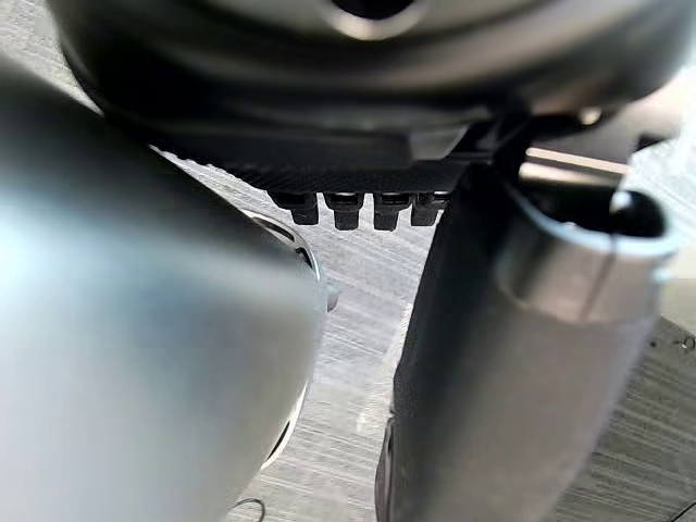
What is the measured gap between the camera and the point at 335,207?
0.122 meters

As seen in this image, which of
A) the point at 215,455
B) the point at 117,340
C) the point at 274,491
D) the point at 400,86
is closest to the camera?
the point at 400,86

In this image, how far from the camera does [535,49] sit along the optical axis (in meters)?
0.038

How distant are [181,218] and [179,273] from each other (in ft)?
0.042

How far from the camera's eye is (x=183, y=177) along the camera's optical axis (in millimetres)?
80

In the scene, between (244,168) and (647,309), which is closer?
(647,309)

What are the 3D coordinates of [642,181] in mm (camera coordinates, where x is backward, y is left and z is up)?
(-781, -673, 230)

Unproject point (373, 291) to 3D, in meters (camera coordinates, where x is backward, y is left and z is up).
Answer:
(-0.673, -0.020, -0.033)

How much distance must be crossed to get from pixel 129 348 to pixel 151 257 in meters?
0.019

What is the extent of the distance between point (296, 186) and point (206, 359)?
0.160 ft

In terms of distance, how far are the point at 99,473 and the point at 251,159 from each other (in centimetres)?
7.2

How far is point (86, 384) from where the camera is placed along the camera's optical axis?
0.061 m

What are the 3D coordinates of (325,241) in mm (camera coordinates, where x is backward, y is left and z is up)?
(-637, 76, 68)

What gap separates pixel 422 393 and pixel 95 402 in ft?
0.210

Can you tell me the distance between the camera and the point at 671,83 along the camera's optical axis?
41 millimetres

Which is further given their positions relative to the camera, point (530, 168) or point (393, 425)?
point (393, 425)

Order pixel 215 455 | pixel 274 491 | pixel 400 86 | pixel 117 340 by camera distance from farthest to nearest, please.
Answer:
pixel 274 491 → pixel 215 455 → pixel 117 340 → pixel 400 86

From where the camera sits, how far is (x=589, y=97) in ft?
0.139

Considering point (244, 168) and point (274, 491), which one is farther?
point (274, 491)

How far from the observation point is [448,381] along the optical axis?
0.057 m

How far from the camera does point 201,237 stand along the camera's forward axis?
0.078 metres

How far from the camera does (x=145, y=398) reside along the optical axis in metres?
0.070
